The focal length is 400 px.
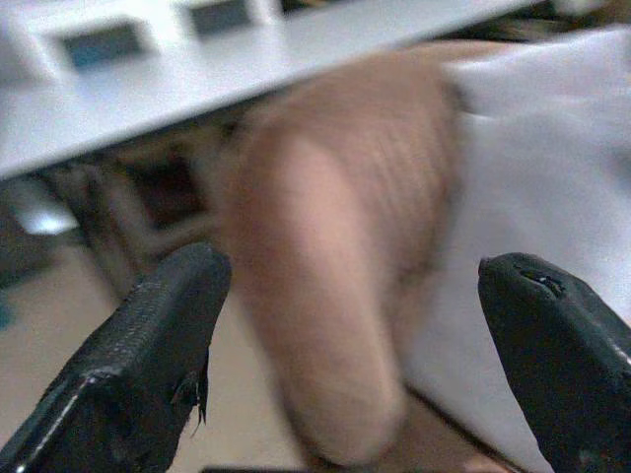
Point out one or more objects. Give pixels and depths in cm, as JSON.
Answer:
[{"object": "brown sofa", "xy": [325, 295], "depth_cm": 43.0}]

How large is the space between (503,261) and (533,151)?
0.414m

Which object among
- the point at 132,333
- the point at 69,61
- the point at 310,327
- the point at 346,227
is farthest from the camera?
the point at 69,61

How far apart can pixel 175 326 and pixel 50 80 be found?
3.805 ft

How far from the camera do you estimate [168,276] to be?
0.076 metres

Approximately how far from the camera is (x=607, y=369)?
62 millimetres

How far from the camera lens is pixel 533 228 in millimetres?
424

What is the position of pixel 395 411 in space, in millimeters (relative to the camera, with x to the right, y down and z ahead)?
(93, 211, 484)

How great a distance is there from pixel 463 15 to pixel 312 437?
908 millimetres

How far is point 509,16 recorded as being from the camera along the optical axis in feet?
2.965

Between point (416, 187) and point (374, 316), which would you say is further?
point (416, 187)

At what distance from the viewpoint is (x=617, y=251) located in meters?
0.379

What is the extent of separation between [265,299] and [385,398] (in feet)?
0.592

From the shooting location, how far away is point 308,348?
40.9 cm

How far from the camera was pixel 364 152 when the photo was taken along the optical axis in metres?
0.604

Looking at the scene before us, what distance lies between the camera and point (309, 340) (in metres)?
0.411

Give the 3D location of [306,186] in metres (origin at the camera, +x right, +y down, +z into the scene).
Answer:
(-0.016, -0.064, 0.508)

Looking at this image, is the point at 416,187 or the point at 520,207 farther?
the point at 416,187
